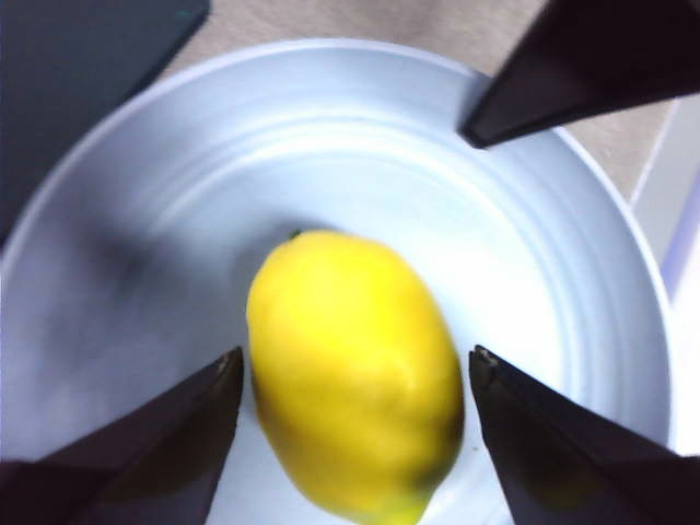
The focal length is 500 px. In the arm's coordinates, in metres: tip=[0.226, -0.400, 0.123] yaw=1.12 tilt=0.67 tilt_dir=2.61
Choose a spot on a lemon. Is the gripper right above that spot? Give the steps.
Lemon: pixel (351, 373)
Spot straight below the gripper: (362, 382)
Error right in the image ≈ -0.004 m
Error up in the image ≈ 0.001 m
Image right, in the arm's axes = (cos(yaw), sin(yaw)) = (cos(1.12), sin(1.12)) = (0.436, 0.900)
Image up, in the arm's axes = (-sin(yaw), cos(yaw)) = (-0.900, 0.436)
Move = error right · image right + error up · image up = -0.004 · (0.436, 0.900) + 0.001 · (-0.900, 0.436) = (-0.003, -0.003) m
New position = tip + move = (0.226, -0.400) + (-0.003, -0.003) = (0.223, -0.403) m
Length of the move = √((-0.003)² + (-0.003)²) = 0.004 m
Lined up (within 0.02 m)? 0.004 < 0.02, so yes
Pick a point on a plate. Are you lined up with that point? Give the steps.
Plate: pixel (439, 142)
Spot straight below the gripper: (362, 382)
Error right in the image ≈ 0.034 m
Error up in the image ≈ 0.095 m
Image right, in the arm's axes = (cos(yaw), sin(yaw)) = (cos(1.12), sin(1.12)) = (0.436, 0.900)
Image up, in the arm's axes = (-sin(yaw), cos(yaw)) = (-0.900, 0.436)
Move = error right · image right + error up · image up = 0.034 · (0.436, 0.900) + 0.095 · (-0.900, 0.436) = (-0.071, 0.072) m
New position = tip + move = (0.226, -0.400) + (-0.071, 0.072) = (0.155, -0.328) m
Length of the move = √((-0.071)² + 0.072²) = 0.101 m
Lined up (within 0.02 m)? 0.101 ≥ 0.02, so no
